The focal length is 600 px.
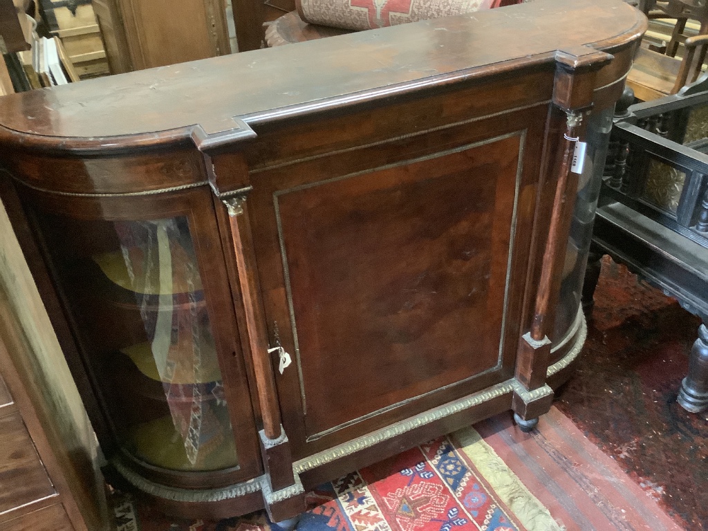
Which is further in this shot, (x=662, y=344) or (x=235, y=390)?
(x=662, y=344)

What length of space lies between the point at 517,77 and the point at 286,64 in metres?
0.40

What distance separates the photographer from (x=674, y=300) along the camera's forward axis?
71.9 inches

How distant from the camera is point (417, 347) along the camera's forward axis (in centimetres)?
124

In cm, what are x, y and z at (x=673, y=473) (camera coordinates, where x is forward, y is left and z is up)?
(134, -72, -47)

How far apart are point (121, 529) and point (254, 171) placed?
88 cm

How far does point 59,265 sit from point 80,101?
0.92ft

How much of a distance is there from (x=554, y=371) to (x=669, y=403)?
34 centimetres

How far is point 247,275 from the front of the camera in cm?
95

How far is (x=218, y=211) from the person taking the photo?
93 cm

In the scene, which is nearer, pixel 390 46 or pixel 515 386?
pixel 390 46

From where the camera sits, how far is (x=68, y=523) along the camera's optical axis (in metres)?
1.05

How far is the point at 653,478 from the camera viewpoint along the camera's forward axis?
133cm

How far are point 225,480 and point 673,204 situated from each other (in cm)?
123

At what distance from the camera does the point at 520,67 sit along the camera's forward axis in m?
1.00

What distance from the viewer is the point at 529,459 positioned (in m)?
1.40

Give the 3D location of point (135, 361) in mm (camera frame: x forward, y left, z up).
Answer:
(1151, 421, -186)

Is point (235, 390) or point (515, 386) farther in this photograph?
point (515, 386)

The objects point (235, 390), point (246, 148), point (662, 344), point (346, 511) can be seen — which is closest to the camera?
point (246, 148)

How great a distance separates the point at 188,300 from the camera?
104 cm

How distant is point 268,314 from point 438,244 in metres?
0.35

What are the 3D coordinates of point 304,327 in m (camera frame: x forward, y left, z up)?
(1.09, 0.09, -0.11)

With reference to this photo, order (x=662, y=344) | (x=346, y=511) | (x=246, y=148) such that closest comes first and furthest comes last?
(x=246, y=148), (x=346, y=511), (x=662, y=344)
